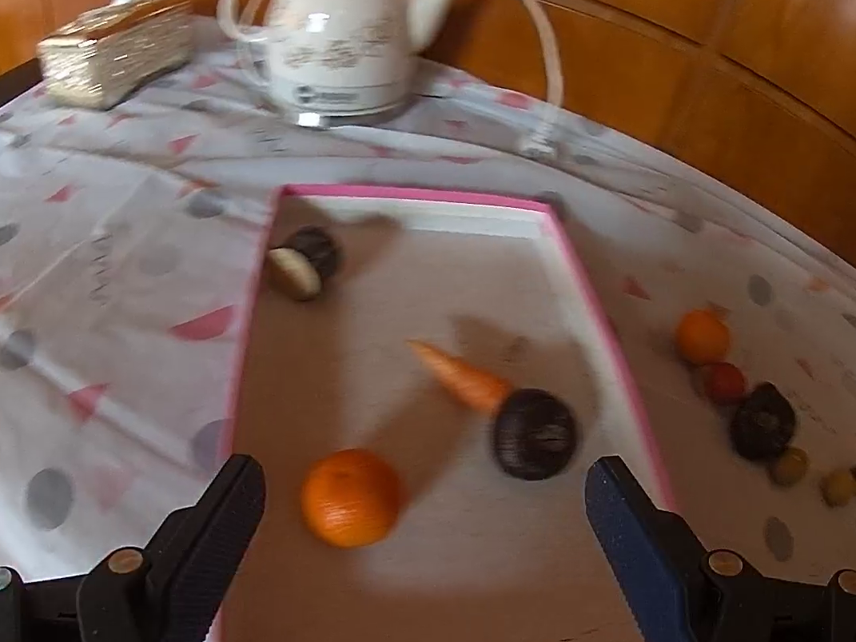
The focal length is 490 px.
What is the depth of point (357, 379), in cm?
24.6
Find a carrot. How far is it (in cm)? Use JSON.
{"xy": [478, 388], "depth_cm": 23.1}
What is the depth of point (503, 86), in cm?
50.6
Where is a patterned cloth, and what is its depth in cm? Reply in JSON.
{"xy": [38, 283], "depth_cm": 25.2}
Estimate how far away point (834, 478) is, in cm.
24.2
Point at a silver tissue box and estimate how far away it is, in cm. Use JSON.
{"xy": [101, 55], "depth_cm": 38.2}
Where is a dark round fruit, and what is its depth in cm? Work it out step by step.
Location: (536, 431)
Edge pixels: (535, 388), (535, 479)
Size in the image = 479 - 388 = 91 px
True size ~ 4.1 cm
Distance = focal length * true size / size in the image = 490 * 4.1 / 91 = 22.1 cm
